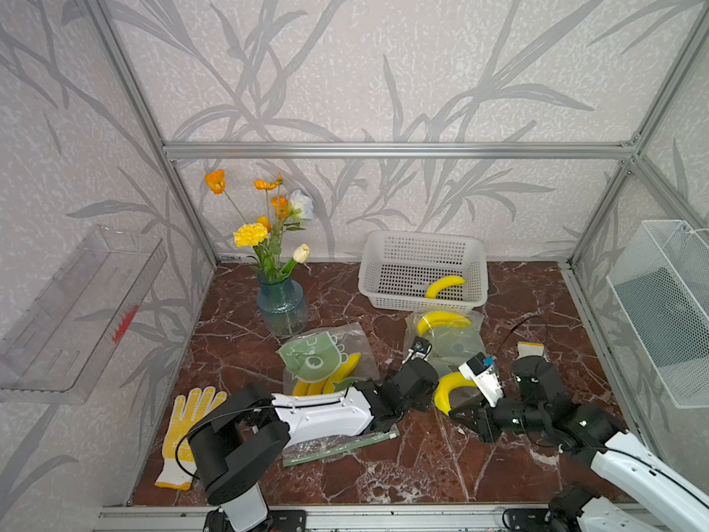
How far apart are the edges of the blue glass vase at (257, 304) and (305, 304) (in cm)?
12.1
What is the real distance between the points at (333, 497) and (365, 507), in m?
0.07
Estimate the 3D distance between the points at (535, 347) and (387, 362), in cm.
40.3
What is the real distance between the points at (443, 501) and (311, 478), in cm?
28.3
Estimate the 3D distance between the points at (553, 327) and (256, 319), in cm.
84.7
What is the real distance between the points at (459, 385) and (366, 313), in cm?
37.7
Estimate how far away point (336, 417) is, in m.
0.55
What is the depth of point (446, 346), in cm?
100.8
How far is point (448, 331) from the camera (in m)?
1.00
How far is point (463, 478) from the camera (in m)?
0.82
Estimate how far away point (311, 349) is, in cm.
96.6
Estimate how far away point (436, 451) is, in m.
0.85
